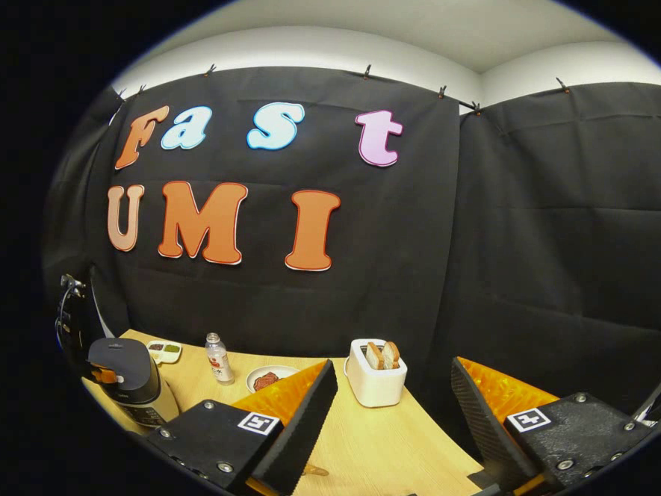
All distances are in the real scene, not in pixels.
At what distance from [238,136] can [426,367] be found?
51.72 inches

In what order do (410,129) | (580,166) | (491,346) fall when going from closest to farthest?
(580,166)
(491,346)
(410,129)

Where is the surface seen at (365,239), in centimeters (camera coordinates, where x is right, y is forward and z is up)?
(12.3, 83.9, 3.4)

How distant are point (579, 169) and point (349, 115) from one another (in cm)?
82.8

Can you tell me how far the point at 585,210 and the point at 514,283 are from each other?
1.180 ft

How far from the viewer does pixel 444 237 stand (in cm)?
86.6

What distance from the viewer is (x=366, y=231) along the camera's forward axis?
836 millimetres

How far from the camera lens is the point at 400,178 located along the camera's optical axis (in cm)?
82.7

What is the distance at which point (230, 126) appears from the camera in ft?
2.41

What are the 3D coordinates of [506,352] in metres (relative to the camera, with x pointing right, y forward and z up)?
(0.542, 0.547, -0.390)

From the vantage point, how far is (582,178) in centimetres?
36.4

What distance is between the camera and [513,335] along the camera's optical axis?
1.767ft

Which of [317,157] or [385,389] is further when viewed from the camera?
[317,157]

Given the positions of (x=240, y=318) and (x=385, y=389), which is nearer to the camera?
(x=385, y=389)

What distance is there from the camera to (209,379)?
0.61 meters

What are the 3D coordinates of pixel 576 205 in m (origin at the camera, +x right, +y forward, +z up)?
(0.676, 0.392, 0.156)

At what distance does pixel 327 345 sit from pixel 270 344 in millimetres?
226

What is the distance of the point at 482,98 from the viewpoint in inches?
48.64

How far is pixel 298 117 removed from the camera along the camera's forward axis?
2.498 feet

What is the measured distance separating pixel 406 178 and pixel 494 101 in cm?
137.1

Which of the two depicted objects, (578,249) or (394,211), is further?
(394,211)

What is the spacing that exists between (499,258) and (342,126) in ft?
2.55

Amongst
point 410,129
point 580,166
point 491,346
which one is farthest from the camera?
point 410,129
